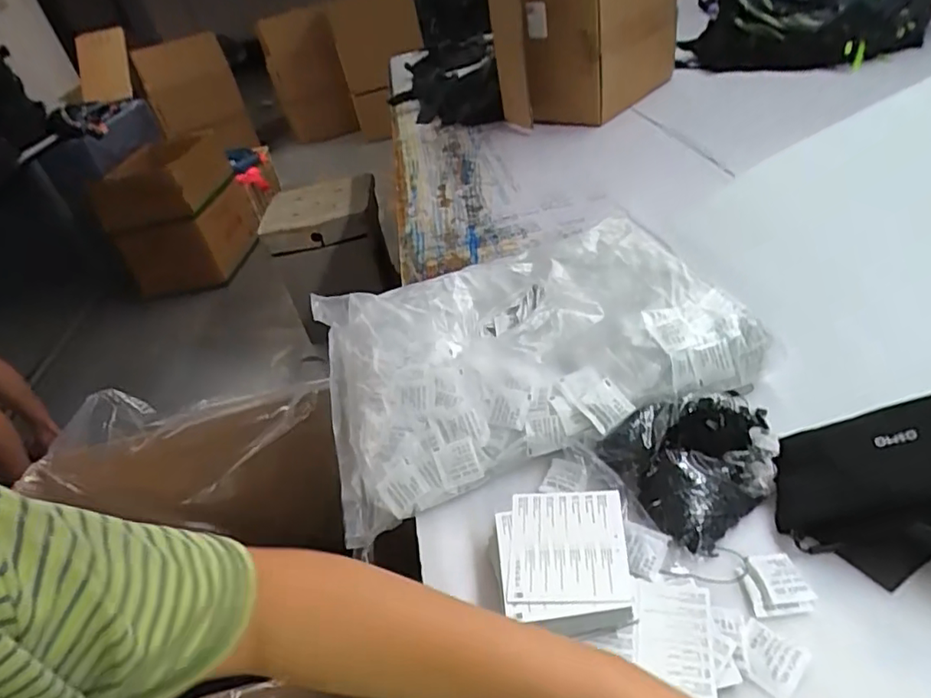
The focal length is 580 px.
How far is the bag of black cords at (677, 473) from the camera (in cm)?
50.9
